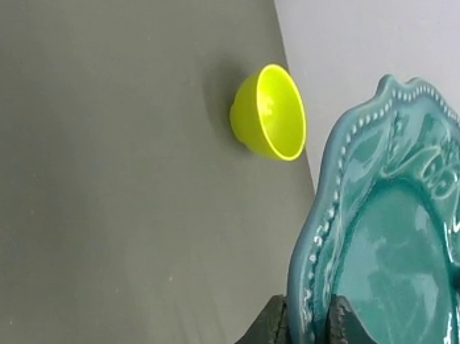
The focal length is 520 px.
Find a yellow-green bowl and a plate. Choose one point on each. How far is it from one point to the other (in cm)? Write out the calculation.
Yellow-green bowl: at (270, 90), depth ≈ 62.5 cm
Plate: at (394, 228), depth ≈ 20.6 cm
Gap in the image plane ≈ 19.5 cm
Depth gap = 62.5 - 20.6 = 41.9 cm
Distance = √(gap in the image plane² + depth gap²) = √(19.5² + 41.9²) = 46.2 cm
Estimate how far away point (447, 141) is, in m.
0.219
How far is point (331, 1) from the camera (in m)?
0.738
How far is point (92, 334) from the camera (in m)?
0.412
